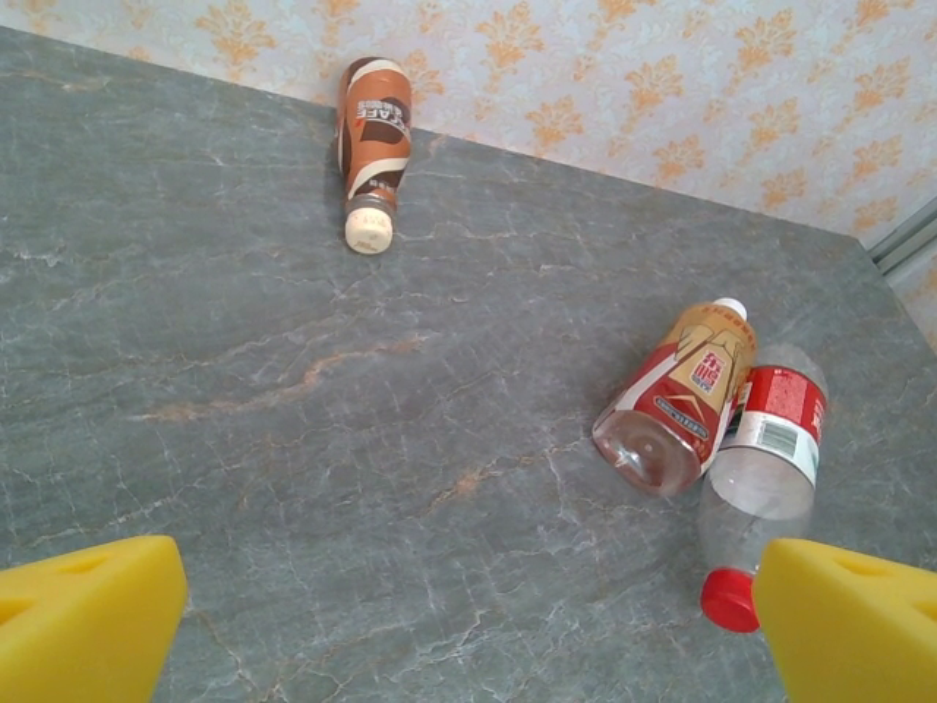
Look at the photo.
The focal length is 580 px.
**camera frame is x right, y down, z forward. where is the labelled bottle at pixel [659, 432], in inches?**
[4.6, 1.9, 13.5]

